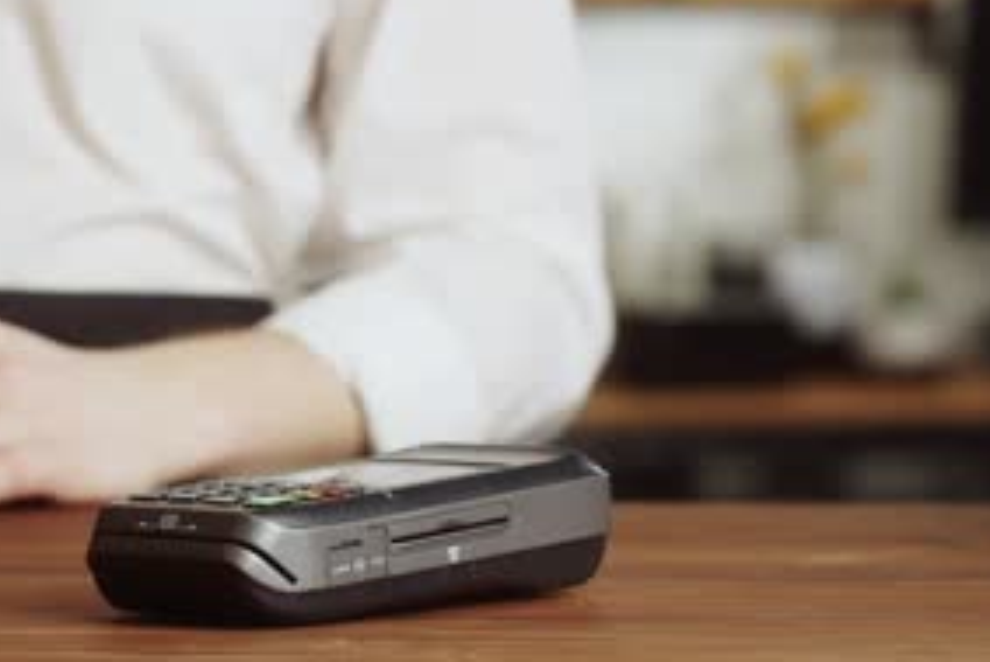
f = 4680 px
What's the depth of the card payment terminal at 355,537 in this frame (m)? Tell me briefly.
The card payment terminal at 355,537 sits 1.192 meters from the camera.
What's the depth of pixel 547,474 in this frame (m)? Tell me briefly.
Pixel 547,474 sits 1.247 meters from the camera.
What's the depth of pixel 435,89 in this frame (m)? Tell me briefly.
Pixel 435,89 sits 1.660 meters from the camera.
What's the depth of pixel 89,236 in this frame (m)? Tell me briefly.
Pixel 89,236 sits 1.638 meters from the camera.
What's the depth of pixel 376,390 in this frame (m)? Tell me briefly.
Pixel 376,390 sits 1.568 meters from the camera.
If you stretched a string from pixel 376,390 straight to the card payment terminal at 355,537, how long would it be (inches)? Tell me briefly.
The 3D distance between pixel 376,390 and the card payment terminal at 355,537 comes to 14.8 inches.
